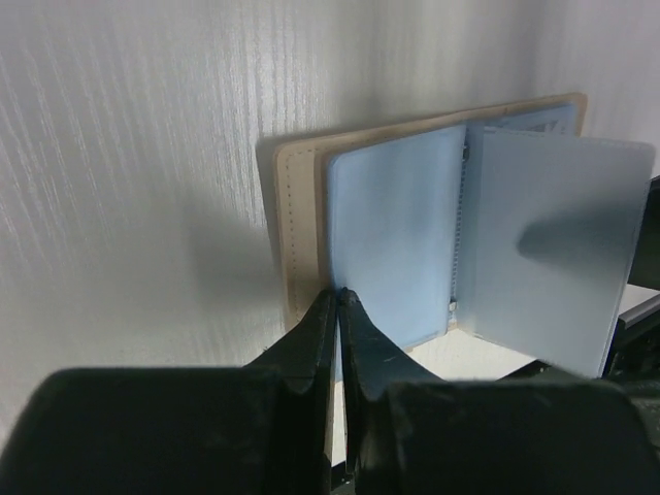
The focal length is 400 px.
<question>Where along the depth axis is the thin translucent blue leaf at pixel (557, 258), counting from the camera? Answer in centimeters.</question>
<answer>14.5 cm</answer>
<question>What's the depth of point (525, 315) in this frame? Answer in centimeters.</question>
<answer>16.0 cm</answer>
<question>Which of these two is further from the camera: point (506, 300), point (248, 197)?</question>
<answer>point (506, 300)</answer>
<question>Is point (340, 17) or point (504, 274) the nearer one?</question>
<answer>point (340, 17)</answer>
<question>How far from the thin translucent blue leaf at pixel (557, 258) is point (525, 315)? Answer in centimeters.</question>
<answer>2.8 cm</answer>
